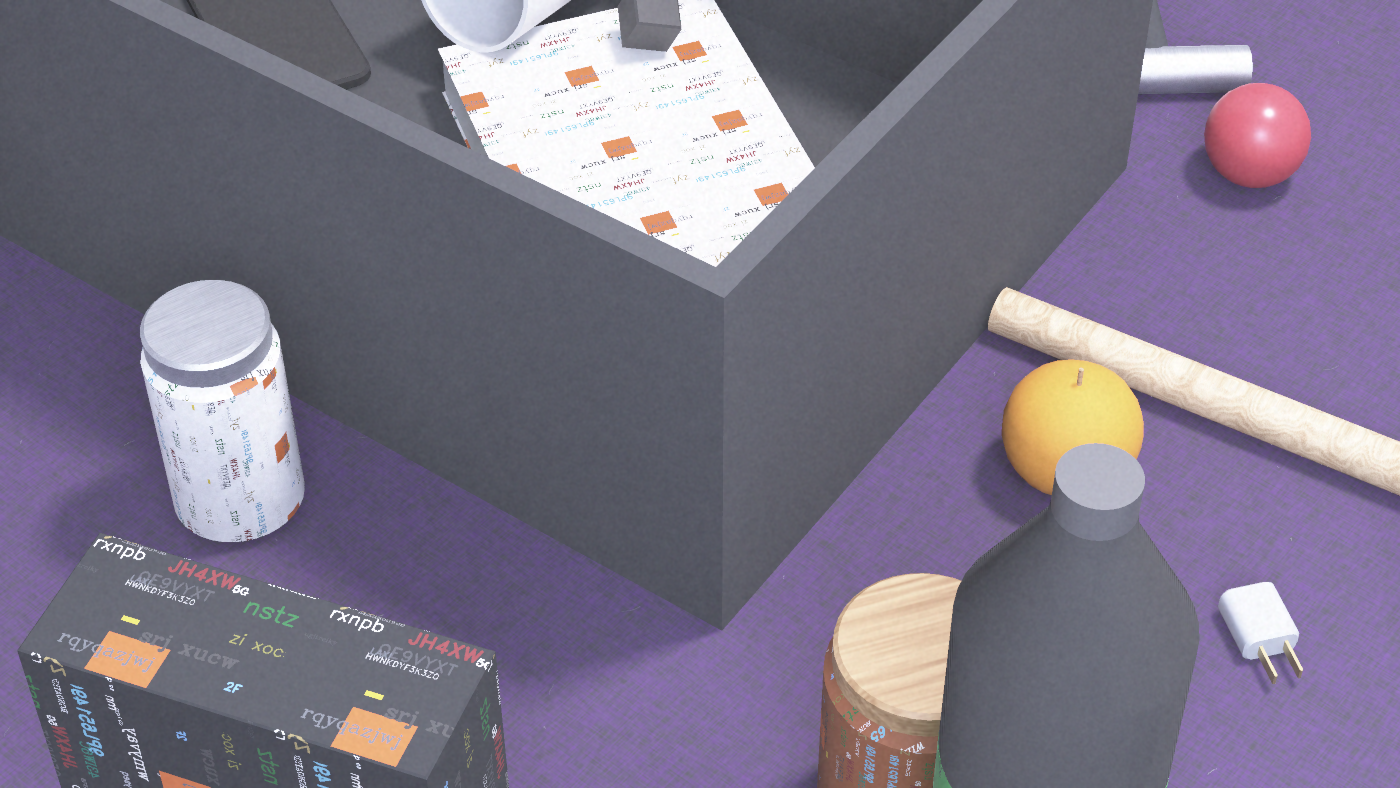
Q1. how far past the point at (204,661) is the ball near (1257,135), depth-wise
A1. 1.5 ft.

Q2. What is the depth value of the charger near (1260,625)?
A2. 3.9 ft.

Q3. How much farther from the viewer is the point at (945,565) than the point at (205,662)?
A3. 1.0 ft.

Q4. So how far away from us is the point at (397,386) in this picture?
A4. 4.1 ft.

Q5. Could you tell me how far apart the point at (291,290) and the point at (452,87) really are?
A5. 0.8 ft.

